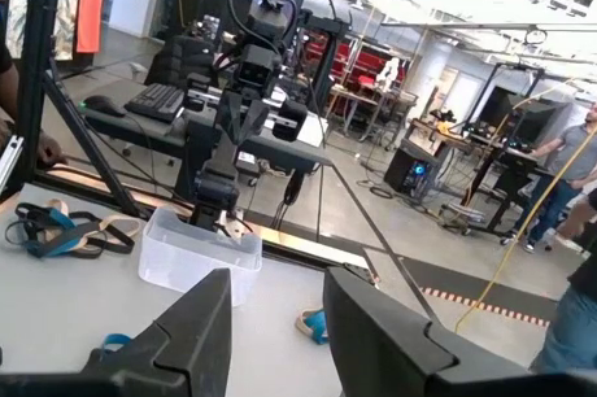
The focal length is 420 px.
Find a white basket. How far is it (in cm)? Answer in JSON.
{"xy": [174, 253], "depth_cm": 65.9}
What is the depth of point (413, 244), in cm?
373.8
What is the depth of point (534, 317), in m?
3.188
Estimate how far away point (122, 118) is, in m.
1.143
